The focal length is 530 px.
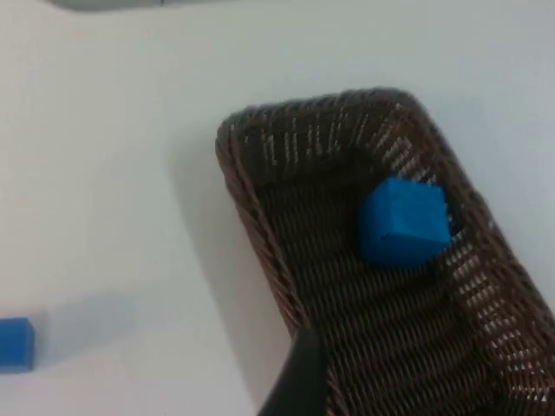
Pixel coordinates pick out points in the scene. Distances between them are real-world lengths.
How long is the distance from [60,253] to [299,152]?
20.2 centimetres

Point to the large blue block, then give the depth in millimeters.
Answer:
(403, 221), 395 millimeters

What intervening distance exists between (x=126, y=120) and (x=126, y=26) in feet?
0.365

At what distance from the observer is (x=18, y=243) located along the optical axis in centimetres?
38.1

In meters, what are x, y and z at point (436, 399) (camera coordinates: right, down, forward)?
(0.114, 0.133, 0.393)

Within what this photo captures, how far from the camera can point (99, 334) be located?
36.5 centimetres

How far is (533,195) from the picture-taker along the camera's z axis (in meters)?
0.539

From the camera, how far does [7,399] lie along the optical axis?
0.333 meters

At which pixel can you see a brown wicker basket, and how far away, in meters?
(261,225), 0.356 meters

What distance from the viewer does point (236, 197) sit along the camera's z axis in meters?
0.367

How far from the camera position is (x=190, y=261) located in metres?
0.408

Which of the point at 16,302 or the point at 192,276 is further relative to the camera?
the point at 192,276

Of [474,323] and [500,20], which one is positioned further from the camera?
[500,20]

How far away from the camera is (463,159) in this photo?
0.538m

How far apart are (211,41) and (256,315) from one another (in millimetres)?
282

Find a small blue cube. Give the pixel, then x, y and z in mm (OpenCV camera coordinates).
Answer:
(16,344), at (-159, 76, 323)

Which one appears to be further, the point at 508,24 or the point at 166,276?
the point at 508,24

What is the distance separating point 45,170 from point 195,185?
0.375 feet

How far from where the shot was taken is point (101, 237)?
399mm

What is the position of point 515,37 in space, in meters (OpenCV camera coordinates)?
(0.293, -0.225, 0.670)
